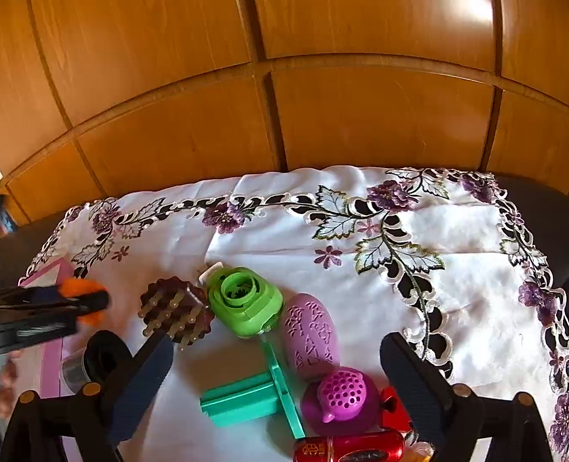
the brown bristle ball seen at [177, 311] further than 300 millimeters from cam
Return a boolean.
false
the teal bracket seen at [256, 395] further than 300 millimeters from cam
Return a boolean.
false
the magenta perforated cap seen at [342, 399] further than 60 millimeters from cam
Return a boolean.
true
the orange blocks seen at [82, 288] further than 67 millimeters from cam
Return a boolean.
true
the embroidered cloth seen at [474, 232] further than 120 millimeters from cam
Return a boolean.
true
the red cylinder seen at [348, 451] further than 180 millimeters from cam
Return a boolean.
false
